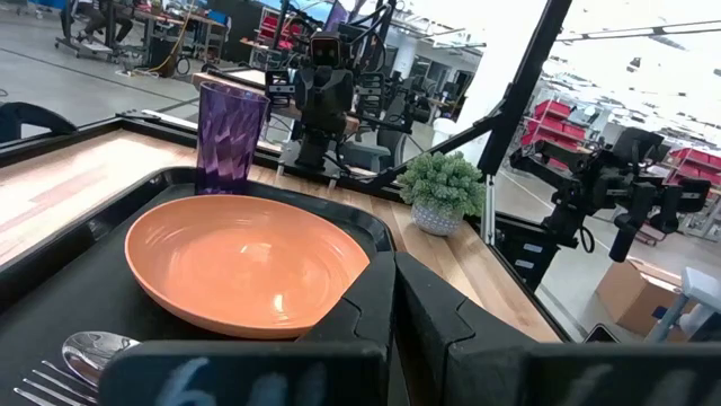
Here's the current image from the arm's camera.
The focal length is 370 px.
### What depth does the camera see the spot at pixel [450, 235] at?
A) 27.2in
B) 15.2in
A

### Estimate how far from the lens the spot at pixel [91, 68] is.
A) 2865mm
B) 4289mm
B

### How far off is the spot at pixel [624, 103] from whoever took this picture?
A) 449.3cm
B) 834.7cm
A

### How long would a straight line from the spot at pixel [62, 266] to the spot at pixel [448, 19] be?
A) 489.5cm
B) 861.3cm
A

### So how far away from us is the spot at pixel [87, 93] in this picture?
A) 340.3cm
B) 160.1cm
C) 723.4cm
A

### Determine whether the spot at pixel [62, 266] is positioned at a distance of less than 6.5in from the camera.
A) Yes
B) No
B

